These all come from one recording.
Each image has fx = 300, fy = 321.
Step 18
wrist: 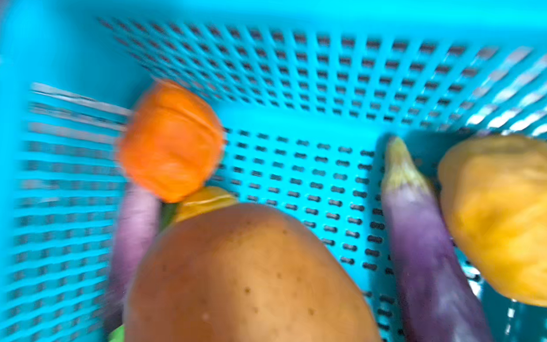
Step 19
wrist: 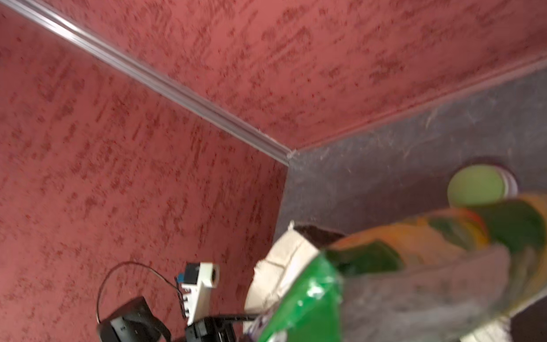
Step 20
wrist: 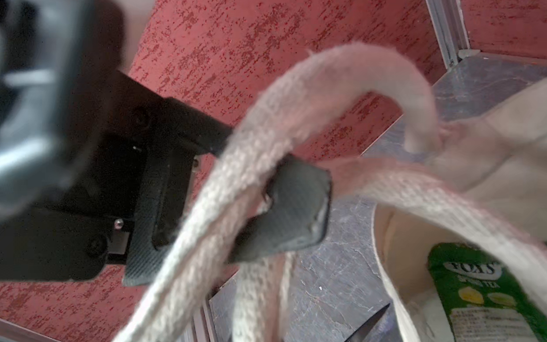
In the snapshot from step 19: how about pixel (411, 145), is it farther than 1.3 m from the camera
No

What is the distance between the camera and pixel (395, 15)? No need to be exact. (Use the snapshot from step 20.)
About 0.60 m.

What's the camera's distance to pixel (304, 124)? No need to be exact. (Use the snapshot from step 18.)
About 0.22 m from the camera.

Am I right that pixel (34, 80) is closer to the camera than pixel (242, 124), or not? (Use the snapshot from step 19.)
Yes

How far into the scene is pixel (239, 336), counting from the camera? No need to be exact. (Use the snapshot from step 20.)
About 0.07 m.

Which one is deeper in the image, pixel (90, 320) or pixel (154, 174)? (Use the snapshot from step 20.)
Pixel (90, 320) sits farther back.

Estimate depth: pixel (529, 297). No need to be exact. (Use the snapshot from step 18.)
0.16 m from the camera.

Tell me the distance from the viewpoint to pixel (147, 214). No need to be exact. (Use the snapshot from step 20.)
Around 0.11 m.

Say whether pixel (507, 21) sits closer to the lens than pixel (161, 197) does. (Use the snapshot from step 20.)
No

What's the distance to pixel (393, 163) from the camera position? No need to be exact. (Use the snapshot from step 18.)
Somewhere near 0.20 m.

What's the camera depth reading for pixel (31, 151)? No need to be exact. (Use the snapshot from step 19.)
Depth: 0.58 m.

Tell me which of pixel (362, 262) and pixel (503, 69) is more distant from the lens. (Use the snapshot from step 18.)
Pixel (362, 262) is the more distant one.

